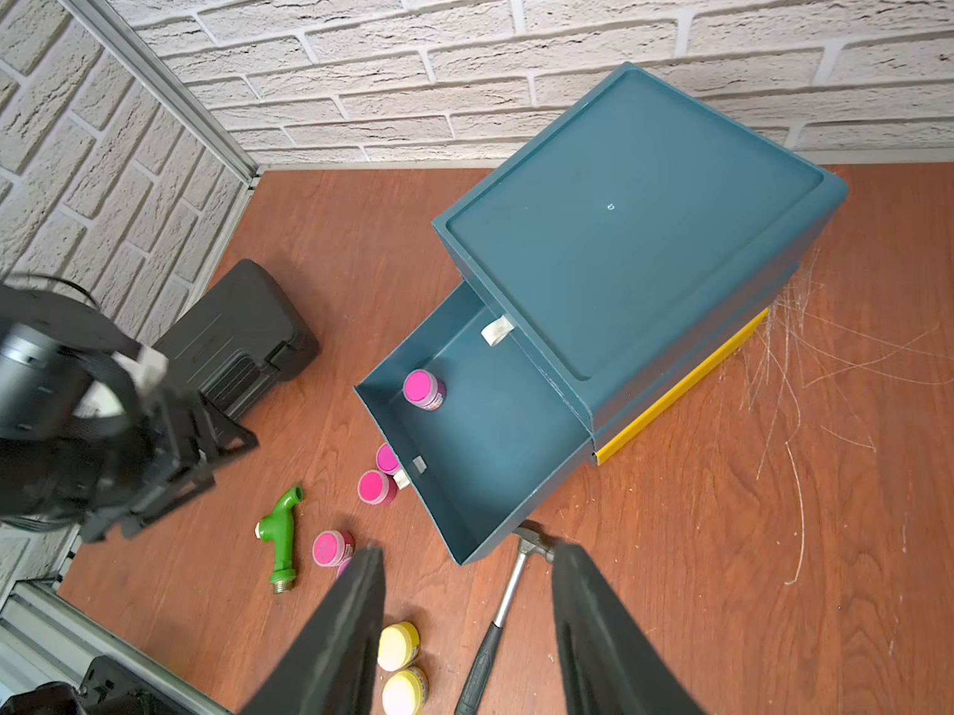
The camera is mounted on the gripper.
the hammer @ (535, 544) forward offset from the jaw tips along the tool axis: 0.220 meters
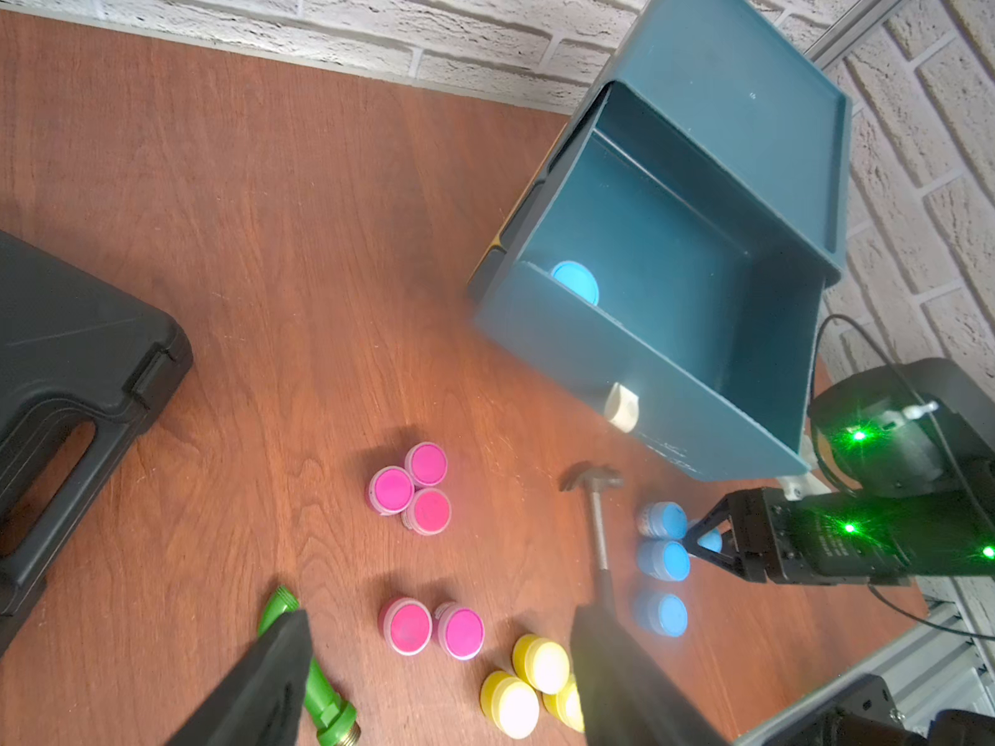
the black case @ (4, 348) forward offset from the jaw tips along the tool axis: 0.160 meters
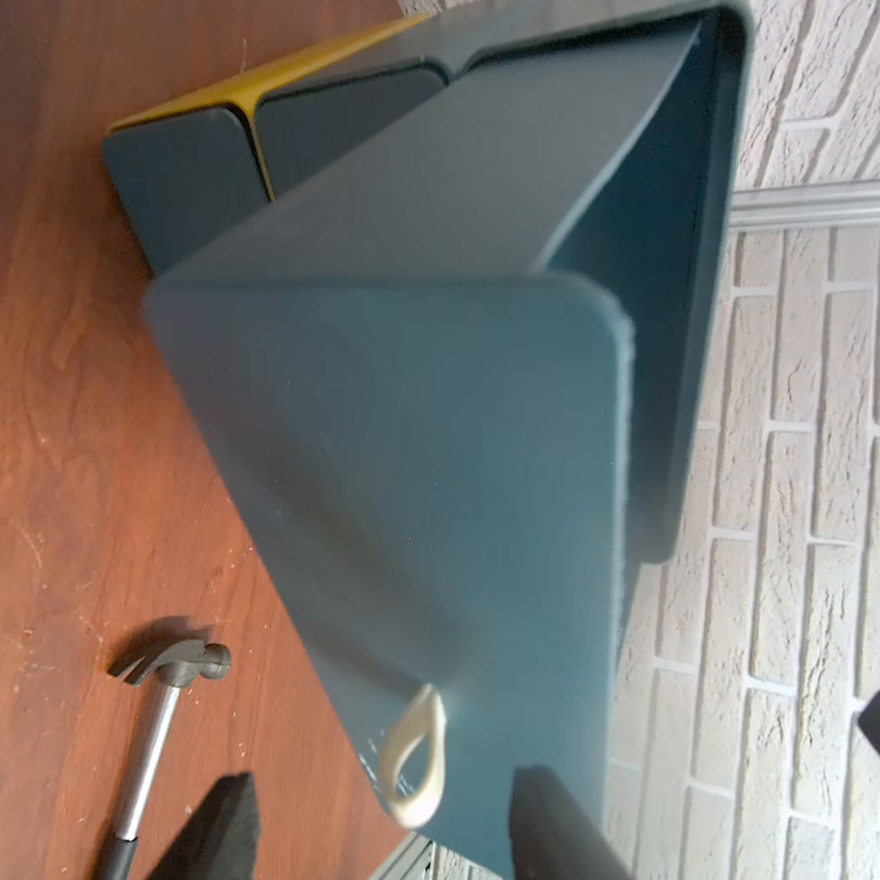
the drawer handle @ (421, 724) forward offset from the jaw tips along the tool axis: 0.017 meters
